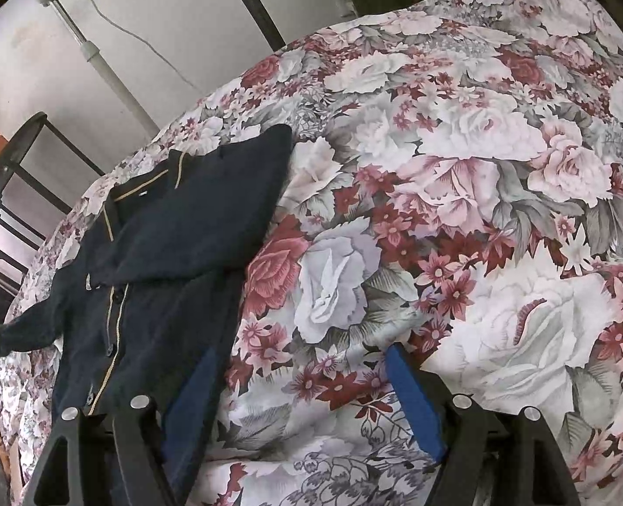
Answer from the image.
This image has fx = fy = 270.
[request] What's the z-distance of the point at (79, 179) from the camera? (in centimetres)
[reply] 68.6 cm or so.
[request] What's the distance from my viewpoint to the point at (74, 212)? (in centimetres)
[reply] 39.3 cm, roughly.
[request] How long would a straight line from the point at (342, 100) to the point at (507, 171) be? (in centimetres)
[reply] 16.0 cm
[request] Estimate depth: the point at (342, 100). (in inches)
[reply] The camera is 8.8 in from the point at (342, 100).
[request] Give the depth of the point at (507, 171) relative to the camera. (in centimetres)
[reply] Depth: 13.0 cm.
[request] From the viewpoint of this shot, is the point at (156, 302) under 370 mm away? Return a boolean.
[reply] true
